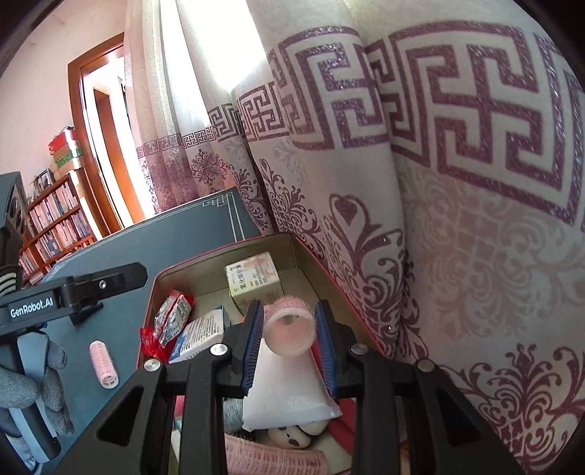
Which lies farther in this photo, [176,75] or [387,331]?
[176,75]

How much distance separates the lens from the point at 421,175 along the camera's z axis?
0.067m

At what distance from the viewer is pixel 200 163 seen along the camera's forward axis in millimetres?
741

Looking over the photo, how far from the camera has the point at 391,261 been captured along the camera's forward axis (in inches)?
3.73

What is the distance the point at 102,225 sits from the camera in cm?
133.1

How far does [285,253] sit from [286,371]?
16.7 cm

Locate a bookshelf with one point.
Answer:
[55, 227]

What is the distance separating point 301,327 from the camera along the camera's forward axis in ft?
0.348

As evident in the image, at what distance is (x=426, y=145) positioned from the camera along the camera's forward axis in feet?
0.189

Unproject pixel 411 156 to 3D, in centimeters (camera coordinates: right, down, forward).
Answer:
(4.5, -3.4, 6.8)

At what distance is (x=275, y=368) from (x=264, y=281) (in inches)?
3.68

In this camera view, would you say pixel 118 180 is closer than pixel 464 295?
No

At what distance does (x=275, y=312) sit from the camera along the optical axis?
10.5cm

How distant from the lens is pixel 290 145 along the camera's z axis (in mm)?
170

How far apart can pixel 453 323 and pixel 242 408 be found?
0.436ft

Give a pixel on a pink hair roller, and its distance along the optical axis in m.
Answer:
(289, 330), 0.106 m

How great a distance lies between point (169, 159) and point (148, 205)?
273.0cm

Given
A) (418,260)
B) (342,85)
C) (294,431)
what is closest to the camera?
(342,85)

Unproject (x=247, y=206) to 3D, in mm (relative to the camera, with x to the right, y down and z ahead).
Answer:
(-63, -66, 334)
